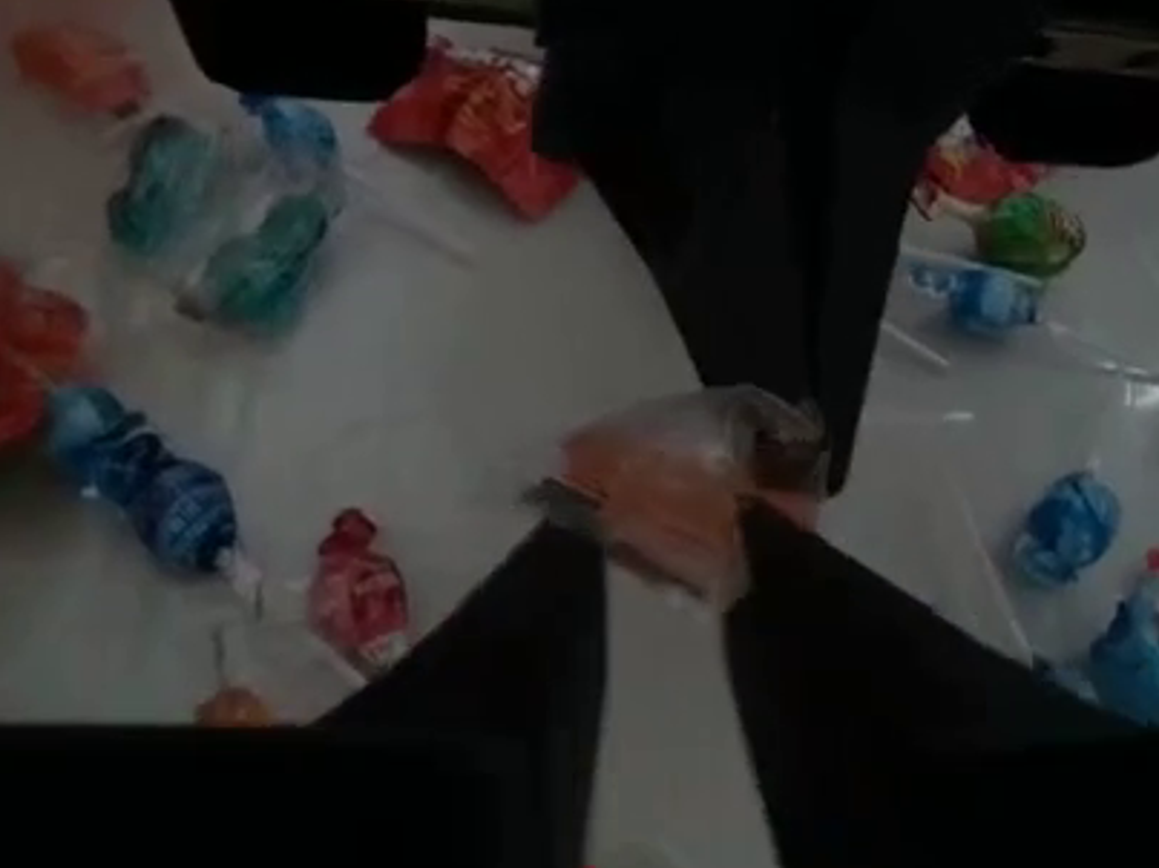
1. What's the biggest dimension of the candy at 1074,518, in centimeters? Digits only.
3.1
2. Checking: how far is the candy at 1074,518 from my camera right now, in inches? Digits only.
9.3
